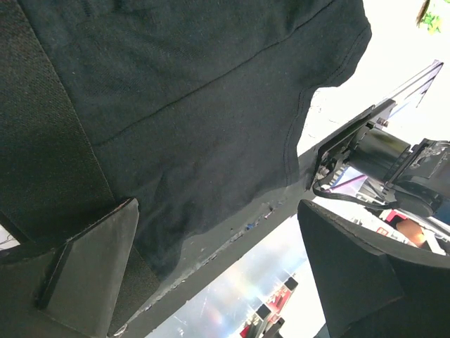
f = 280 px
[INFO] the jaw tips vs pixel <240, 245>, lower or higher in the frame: higher
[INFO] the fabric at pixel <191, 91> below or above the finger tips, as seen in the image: above
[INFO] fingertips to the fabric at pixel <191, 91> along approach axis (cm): 3
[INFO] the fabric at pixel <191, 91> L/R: left
